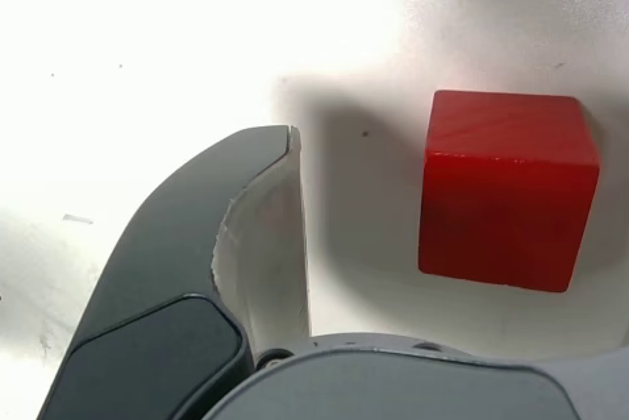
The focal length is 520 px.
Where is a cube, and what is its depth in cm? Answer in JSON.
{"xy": [508, 188], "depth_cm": 12.5}
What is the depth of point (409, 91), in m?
0.16
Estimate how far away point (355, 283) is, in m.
0.21
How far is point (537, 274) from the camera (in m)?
0.14
